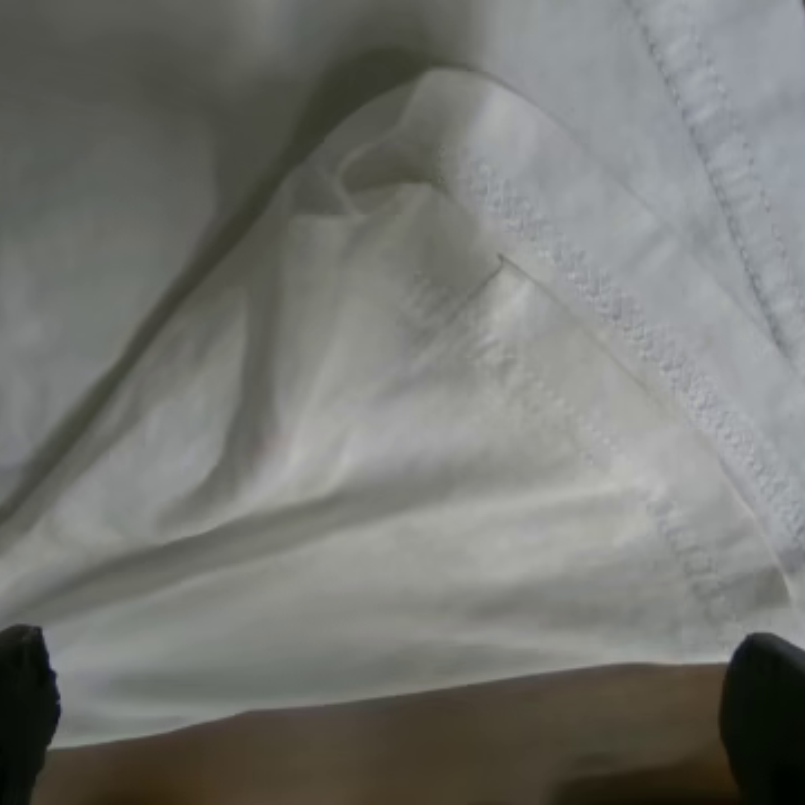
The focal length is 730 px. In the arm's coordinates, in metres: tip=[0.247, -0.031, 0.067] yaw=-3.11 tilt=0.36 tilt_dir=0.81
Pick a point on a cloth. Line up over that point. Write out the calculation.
Cloth: pixel (493, 439)
Where the gripper would land: (483, 350)
Gap right in the picture: about 0.004 m
Gap up in the picture: about -0.024 m
Picture right, in the arm's axes = (cos(yaw), sin(yaw)) = (cos(-3.11), sin(-3.11)) = (-1.000, -0.032)
Picture up, in the arm's axes = (-sin(yaw), cos(yaw)) = (0.032, -1.000)
Move = gap right * picture right + gap up * picture up = 0.004 * (-1.000, -0.032) + (-0.024) * (0.032, -1.000) = (-0.005, 0.024) m
Goal = tip + move = (0.247, -0.031) + (-0.005, 0.024) = (0.242, -0.007) m
Distance to move = sqrt((-0.005)^2 + 0.024^2) = 0.025 m
Lined up already (within 0.02 m)? 0.025 >= 0.02, so no
